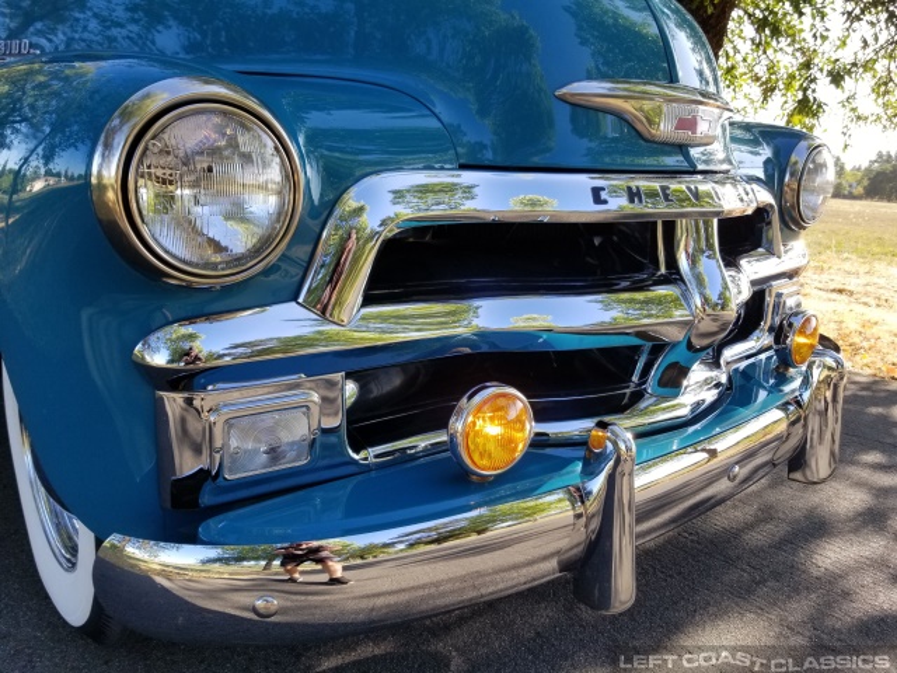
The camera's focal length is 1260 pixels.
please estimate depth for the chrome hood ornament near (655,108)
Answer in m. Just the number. 1.877
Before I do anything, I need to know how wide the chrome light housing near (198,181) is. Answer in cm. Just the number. 23.4
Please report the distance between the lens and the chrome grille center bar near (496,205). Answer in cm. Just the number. 167.9
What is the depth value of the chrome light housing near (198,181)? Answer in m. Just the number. 1.474
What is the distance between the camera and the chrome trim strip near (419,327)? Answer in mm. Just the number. 1629
